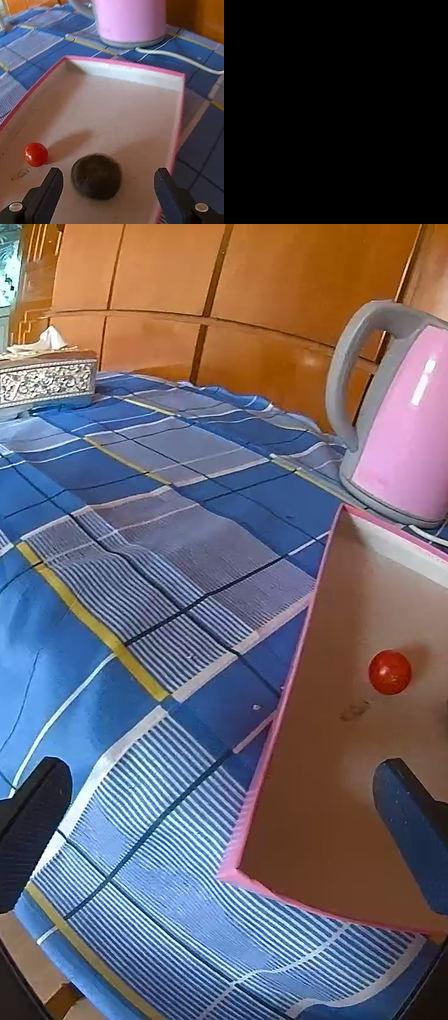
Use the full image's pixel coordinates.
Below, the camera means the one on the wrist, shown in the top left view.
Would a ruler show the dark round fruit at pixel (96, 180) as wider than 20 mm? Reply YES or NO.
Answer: YES
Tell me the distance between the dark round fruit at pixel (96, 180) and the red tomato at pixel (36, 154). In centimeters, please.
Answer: Around 6.9 cm.
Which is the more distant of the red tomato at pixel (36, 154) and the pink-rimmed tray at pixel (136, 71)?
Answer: The farther one is the pink-rimmed tray.
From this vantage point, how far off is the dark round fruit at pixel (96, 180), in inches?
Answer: Maybe 5.8 in.
